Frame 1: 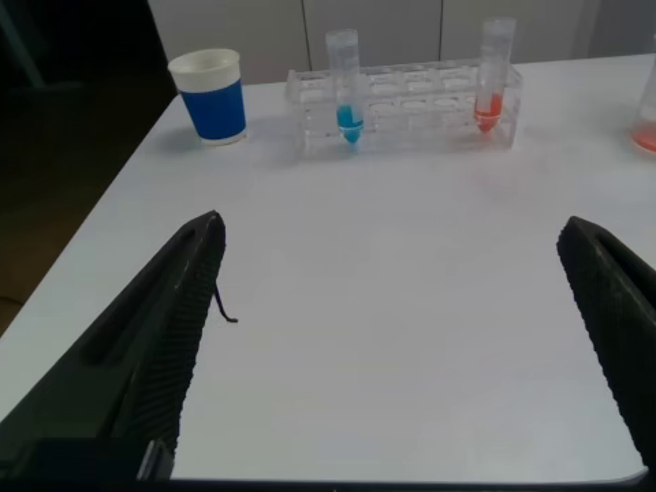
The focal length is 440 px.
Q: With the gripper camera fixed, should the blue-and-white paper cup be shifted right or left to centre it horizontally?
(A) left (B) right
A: (B) right
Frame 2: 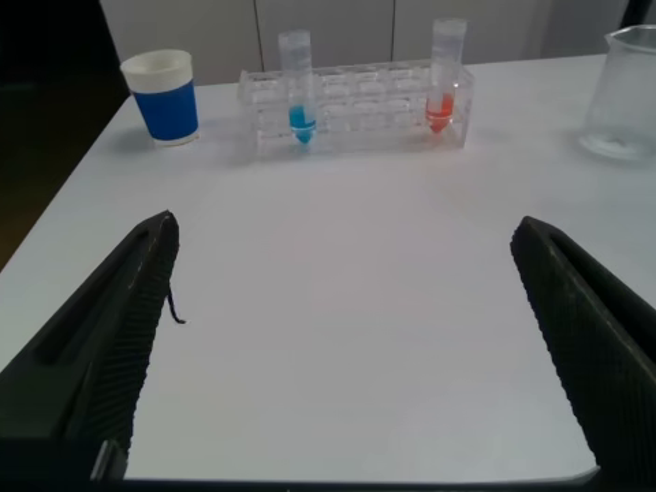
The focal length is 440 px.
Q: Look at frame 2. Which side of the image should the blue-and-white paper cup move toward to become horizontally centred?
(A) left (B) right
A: (B) right
